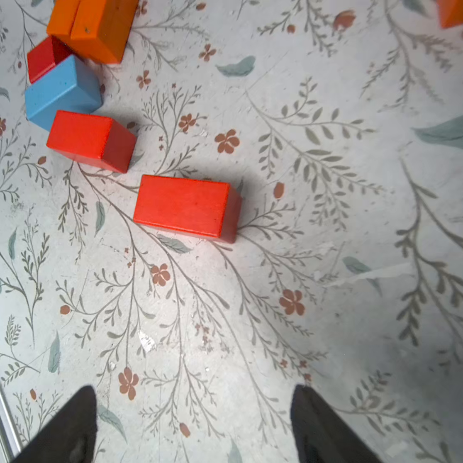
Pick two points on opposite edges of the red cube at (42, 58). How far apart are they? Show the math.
True span ≈ 3.7 cm
Endpoints: (27, 71), (62, 43)
Span in the image = sqrt((62 - 27)^2 + (71 - 43)^2) = 45 px
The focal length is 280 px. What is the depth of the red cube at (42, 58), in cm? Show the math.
Distance from the camera = focal length * true span / span in the image = 280 * 3.7 / 45 = 23.0 cm
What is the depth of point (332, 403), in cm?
14.4
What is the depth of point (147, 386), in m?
0.19
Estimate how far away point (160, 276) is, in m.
0.20
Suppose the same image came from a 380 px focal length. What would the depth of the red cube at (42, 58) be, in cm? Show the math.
Distance from the camera = focal length * true span / span in the image = 380 * 3.7 / 45 = 31.2 cm
